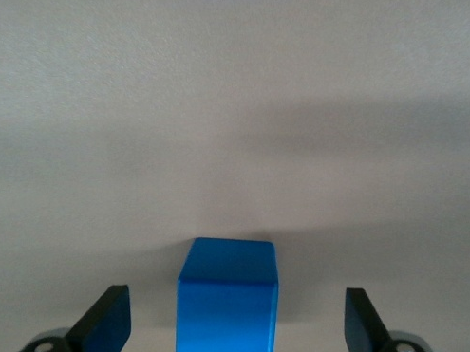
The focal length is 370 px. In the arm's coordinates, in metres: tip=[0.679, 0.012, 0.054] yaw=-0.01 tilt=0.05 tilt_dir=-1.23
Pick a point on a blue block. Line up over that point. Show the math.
Blue block: at (228, 280)
Spot straight below the gripper: (242, 284)
Error right in the picture ≈ -0.006 m
Error up in the picture ≈ 0.002 m
Picture right, in the arm's axes = (cos(yaw), sin(yaw)) = (cos(-0.01), sin(-0.01)) = (1.000, -0.010)
Picture up, in the arm's axes = (-sin(yaw), cos(yaw)) = (0.010, 1.000)
Move = error right * picture right + error up * picture up = -0.006 * (1.000, -0.010) + 0.002 * (0.010, 1.000) = (-0.006, 0.002) m
Goal = tip + move = (0.679, 0.012) + (-0.006, 0.002) = (0.673, 0.014) m
Distance to move = sqrt((-0.006)^2 + 0.002^2) = 0.006 m
Lined up before the move (within 0.02 m)? 0.006 < 0.02, so yes
